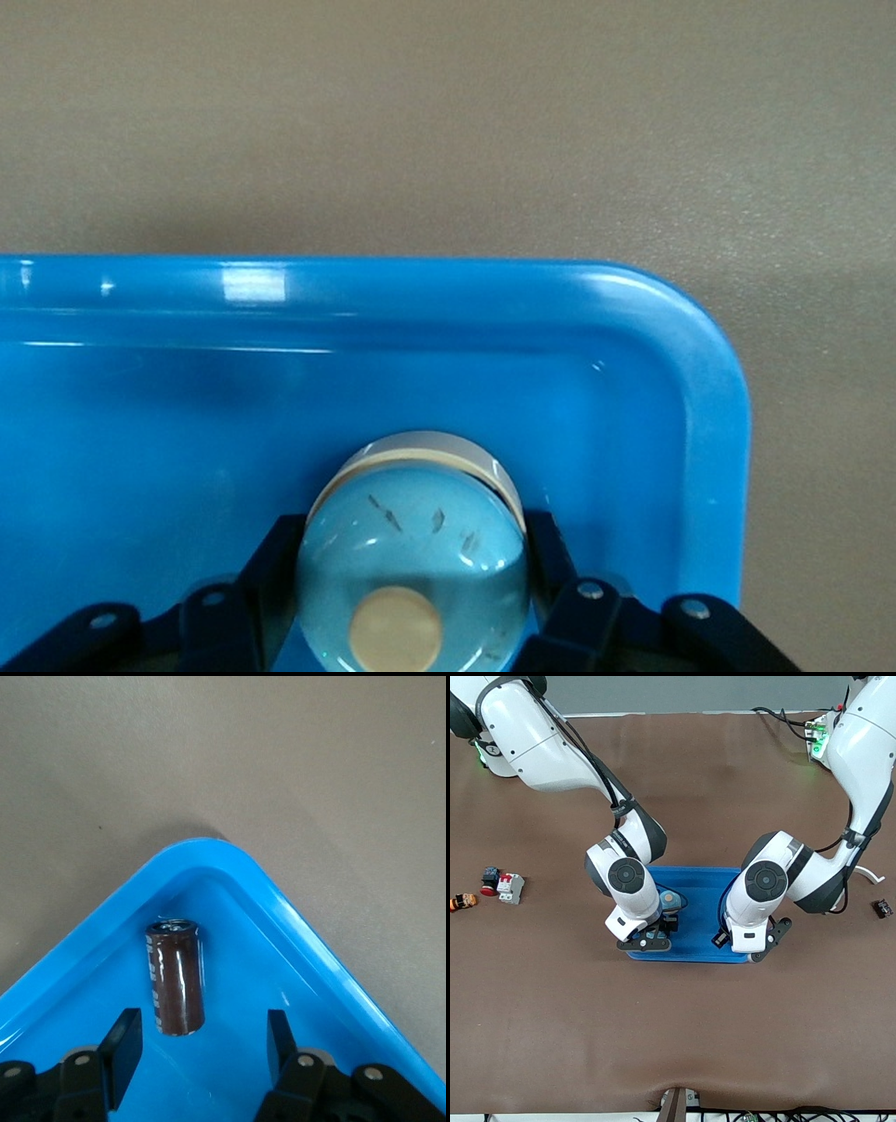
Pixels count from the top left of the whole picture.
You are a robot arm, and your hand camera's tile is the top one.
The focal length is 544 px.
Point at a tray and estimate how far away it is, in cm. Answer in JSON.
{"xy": [700, 419], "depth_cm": 11.6}
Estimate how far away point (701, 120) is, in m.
0.14
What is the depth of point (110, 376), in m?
0.16
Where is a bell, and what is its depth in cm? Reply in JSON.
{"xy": [418, 554], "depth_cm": 12.0}
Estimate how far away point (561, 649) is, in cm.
8.7
